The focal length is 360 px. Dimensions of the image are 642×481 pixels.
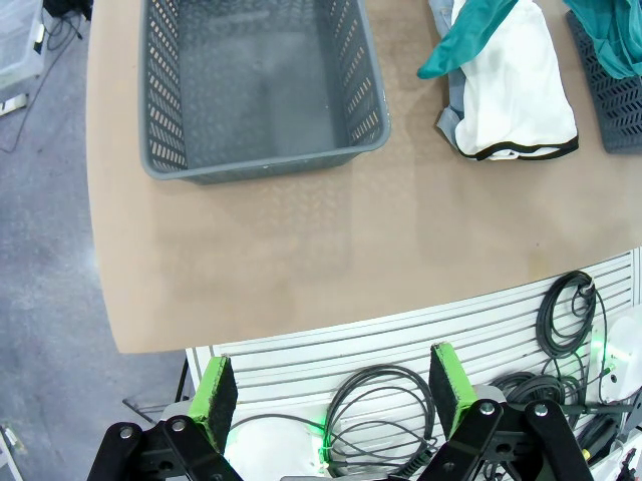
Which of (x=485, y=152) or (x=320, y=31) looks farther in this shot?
(x=320, y=31)

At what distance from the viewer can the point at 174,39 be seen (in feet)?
1.25

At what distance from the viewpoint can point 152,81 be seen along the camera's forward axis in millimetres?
307

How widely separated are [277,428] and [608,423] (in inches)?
33.33

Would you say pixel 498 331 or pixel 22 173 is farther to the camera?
pixel 22 173

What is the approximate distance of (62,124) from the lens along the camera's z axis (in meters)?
1.20

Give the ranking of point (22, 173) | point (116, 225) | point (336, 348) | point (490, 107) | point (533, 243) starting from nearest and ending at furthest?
point (490, 107)
point (116, 225)
point (533, 243)
point (336, 348)
point (22, 173)

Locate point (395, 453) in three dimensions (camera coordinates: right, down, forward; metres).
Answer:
(0.145, 0.403, 0.599)

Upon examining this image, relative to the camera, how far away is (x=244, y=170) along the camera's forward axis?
32.9 cm

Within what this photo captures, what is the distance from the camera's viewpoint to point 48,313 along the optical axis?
1.23 metres

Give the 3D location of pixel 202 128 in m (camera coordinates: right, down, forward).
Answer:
(-0.143, -0.137, 0.411)

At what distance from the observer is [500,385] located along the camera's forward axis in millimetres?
601

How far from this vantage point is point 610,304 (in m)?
0.64

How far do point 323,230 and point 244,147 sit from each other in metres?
0.14

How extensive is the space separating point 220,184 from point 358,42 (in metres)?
0.23

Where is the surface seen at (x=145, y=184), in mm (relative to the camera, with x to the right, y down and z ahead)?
(-214, -70, 410)

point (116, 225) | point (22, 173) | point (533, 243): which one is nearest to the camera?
point (116, 225)

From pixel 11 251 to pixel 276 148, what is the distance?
60.44 inches

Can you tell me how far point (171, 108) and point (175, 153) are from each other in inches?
2.05

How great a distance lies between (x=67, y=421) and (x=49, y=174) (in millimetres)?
1118

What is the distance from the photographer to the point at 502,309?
24.08 inches

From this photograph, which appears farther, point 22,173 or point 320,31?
point 22,173

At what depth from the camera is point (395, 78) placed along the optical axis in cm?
43.5
